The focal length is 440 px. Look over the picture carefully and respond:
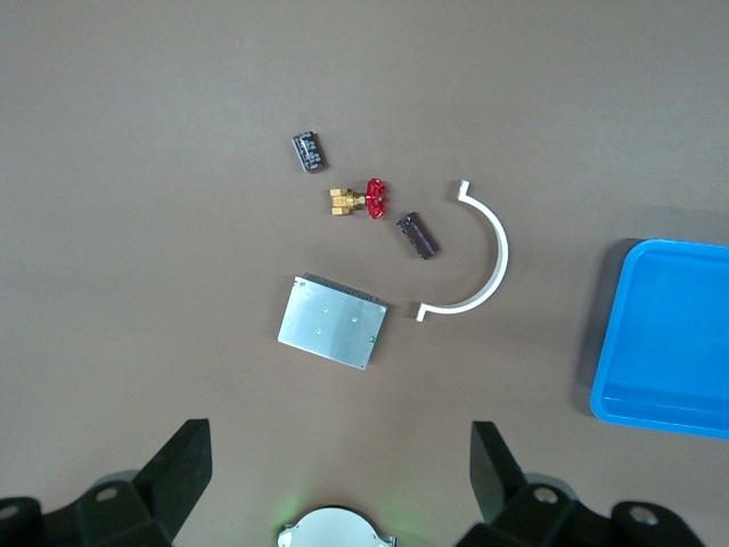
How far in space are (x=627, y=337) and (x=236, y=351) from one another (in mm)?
566

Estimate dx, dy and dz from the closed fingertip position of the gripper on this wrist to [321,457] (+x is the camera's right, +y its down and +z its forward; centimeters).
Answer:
(-6.3, 22.2, 53.3)

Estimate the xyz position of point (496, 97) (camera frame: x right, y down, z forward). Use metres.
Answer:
(0.163, -0.231, 0.562)

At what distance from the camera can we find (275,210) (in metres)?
0.62

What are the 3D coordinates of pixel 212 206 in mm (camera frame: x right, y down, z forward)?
(-220, -101, 621)

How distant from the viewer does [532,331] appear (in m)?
0.63

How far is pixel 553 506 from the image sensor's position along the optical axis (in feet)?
0.33

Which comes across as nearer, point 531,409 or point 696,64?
point 696,64

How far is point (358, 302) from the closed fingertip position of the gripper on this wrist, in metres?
0.43

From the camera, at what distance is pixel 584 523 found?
10.1 cm

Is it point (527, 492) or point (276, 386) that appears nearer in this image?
point (527, 492)

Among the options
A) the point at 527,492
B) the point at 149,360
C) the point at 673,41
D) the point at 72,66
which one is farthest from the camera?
the point at 149,360

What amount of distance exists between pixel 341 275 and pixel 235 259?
0.15 meters

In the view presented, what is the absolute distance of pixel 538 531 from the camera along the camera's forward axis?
91 mm

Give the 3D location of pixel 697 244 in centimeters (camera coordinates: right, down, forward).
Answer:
(41.6, -4.3, 55.3)

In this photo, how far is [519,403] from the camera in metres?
0.65

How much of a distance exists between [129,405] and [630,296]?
0.77 metres

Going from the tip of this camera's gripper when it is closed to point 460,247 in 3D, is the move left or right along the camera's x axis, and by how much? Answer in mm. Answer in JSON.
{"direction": "right", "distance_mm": 138}

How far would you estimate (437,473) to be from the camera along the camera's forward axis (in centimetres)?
68.9

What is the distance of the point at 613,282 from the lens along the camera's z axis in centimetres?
60.2

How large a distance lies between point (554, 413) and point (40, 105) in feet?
2.80

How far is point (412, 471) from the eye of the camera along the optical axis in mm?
691

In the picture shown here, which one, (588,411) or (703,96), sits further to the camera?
(588,411)

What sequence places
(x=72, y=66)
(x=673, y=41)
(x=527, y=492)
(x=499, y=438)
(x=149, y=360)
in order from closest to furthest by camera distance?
(x=527, y=492)
(x=499, y=438)
(x=673, y=41)
(x=72, y=66)
(x=149, y=360)

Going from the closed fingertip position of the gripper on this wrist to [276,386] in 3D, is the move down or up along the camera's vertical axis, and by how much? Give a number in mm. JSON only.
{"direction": "down", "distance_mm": 104}

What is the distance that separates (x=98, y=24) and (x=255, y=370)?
1.705 feet

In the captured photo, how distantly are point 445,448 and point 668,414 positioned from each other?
31.8 centimetres
